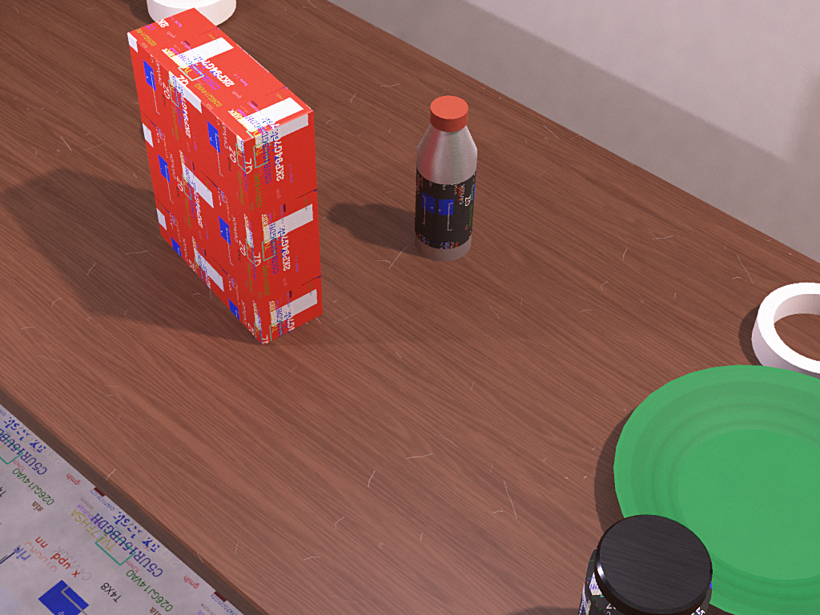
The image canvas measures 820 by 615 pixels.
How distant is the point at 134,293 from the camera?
1.085 metres

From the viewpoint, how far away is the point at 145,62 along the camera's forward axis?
977mm

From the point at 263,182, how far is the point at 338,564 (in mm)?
276

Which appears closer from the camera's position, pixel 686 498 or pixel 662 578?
pixel 662 578

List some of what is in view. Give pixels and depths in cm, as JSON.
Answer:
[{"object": "box", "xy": [231, 171], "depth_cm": 93.6}]

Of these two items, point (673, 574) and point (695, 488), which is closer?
point (673, 574)

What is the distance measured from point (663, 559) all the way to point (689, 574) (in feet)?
0.056

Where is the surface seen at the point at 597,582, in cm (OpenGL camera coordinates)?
(11.2, -16.4, -77.3)

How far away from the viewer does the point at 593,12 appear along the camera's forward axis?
4.953 feet

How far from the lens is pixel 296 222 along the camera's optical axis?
0.981 metres

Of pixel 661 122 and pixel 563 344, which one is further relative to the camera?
pixel 661 122

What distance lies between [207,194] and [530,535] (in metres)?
0.355

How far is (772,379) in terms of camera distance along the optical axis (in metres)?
1.005

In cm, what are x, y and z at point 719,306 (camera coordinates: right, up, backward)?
(26.0, 0.1, -108.7)

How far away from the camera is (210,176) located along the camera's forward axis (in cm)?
97.4

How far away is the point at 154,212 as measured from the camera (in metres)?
1.154

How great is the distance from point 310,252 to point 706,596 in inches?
16.17

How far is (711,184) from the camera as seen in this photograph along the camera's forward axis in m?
1.532
